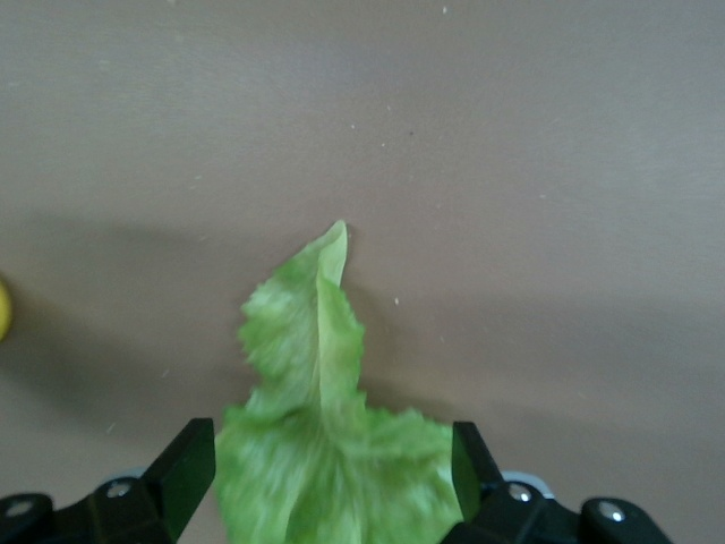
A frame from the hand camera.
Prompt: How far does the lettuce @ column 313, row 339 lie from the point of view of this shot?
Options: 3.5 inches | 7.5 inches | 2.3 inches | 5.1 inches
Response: 7.5 inches

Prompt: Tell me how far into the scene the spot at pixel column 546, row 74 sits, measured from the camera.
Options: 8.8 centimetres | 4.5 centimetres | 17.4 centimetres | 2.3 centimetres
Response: 17.4 centimetres

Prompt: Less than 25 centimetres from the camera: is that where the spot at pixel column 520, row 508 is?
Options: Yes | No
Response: Yes

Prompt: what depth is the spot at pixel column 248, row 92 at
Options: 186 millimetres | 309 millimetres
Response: 186 millimetres

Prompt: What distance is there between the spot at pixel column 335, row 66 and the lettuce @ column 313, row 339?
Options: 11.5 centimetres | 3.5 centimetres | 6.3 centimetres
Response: 11.5 centimetres

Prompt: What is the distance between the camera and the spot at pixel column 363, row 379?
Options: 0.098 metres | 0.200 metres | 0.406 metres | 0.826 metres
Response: 0.200 metres

